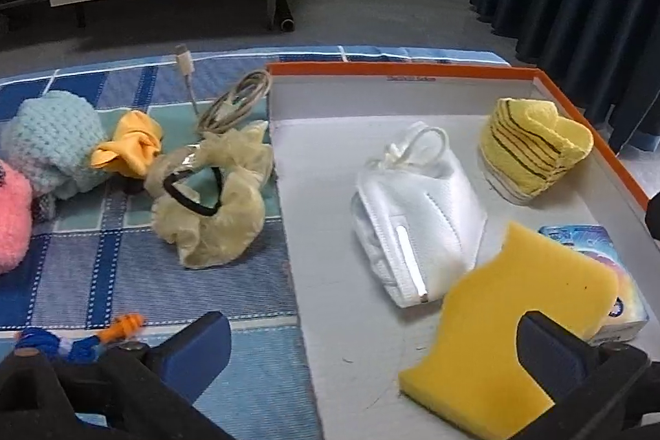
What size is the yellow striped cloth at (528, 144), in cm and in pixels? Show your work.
Real size ≈ 6.4 cm
Opposite edges: (495, 105), (559, 180)
Size in the image = √((559 − 495)² + (180 − 105)²) = 99 px
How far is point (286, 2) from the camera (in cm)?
128.4
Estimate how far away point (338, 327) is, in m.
0.226
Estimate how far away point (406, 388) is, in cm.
20.4
